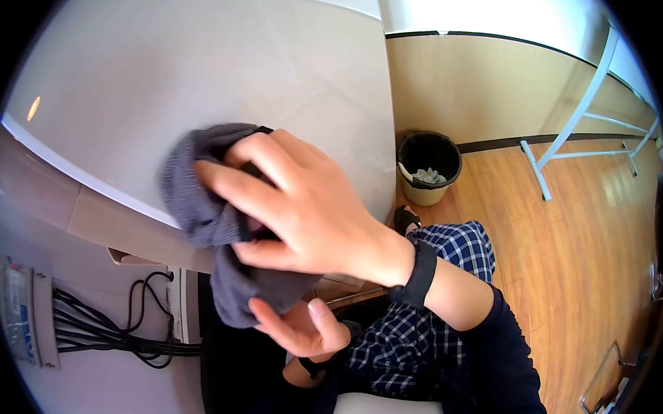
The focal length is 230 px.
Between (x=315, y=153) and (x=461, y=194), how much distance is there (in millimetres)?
1130

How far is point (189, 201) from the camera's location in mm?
99

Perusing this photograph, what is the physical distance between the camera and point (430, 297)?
0.19 meters

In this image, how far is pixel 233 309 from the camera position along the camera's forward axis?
131 millimetres

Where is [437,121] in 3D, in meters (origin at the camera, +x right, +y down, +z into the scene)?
(0.466, -0.386, 0.866)

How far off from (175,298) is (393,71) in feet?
2.90

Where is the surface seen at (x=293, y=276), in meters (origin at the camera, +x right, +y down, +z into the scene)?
(-0.029, 0.053, 0.163)

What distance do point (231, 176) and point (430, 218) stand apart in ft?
3.65

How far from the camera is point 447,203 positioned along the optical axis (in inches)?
41.78

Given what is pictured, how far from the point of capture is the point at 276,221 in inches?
4.83

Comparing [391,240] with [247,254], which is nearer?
[247,254]

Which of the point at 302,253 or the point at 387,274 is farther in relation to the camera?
the point at 387,274

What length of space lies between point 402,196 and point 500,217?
22.23 inches

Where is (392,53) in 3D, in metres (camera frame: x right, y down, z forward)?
(0.189, -0.486, 0.566)

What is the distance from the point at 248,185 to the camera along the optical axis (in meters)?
0.12

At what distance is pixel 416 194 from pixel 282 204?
1.04 metres

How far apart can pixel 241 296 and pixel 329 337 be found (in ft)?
0.29

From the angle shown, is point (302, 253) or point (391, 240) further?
point (391, 240)

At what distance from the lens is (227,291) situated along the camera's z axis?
13.1 cm

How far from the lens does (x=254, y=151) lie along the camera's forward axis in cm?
12.0

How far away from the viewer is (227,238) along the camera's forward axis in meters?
0.12
